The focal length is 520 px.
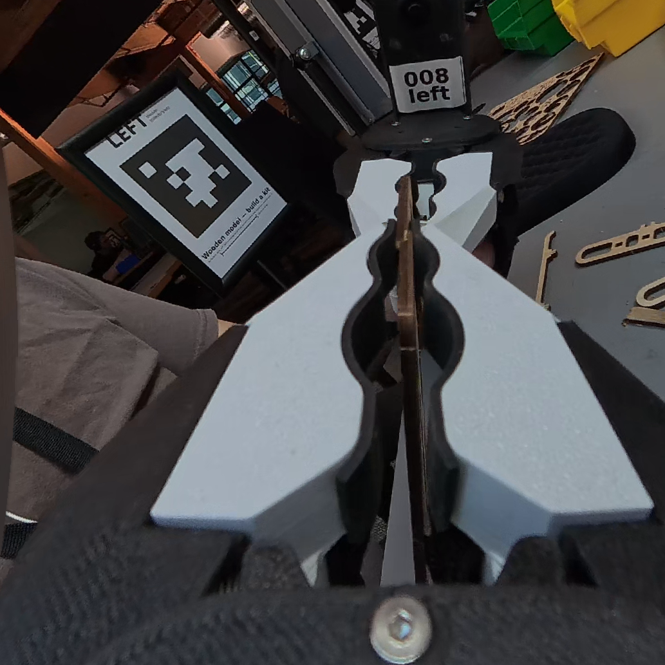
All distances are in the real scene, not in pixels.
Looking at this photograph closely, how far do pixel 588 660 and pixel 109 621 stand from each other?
48mm

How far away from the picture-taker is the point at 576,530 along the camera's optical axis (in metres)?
0.063

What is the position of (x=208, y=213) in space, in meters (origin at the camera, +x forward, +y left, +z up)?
(0.869, 0.195, 0.203)

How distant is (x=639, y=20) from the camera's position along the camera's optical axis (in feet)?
1.488

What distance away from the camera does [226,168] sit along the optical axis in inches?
35.28

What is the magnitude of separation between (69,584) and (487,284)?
0.079 metres

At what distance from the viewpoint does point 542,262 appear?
32.6 cm

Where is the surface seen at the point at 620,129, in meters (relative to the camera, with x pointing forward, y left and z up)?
(0.346, -0.218, 0.155)

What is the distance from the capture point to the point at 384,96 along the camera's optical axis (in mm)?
768

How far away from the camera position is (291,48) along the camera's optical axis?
0.872 m

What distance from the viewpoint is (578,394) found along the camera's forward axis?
0.254ft

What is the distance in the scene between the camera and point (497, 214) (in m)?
0.215

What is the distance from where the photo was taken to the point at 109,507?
74 millimetres

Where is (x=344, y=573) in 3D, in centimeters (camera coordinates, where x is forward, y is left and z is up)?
(31.2, -1.0, -13.1)
